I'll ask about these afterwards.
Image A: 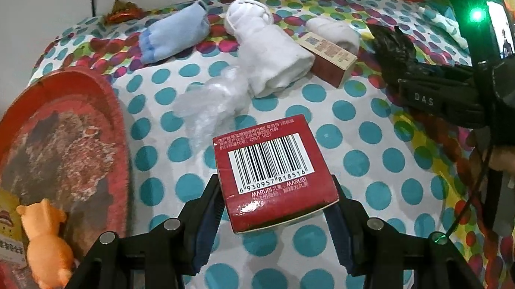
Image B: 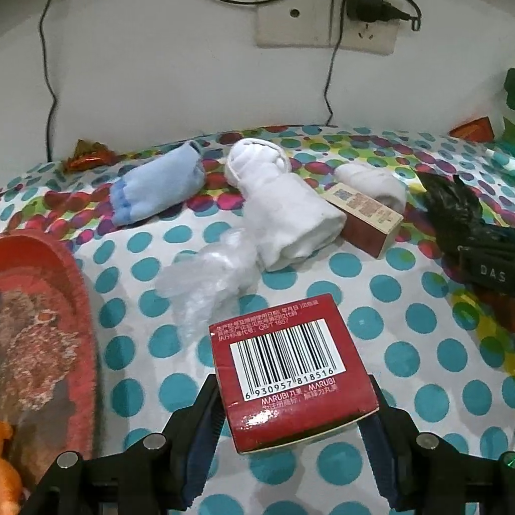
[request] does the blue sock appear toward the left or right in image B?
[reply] Left.
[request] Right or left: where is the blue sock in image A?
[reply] Left.
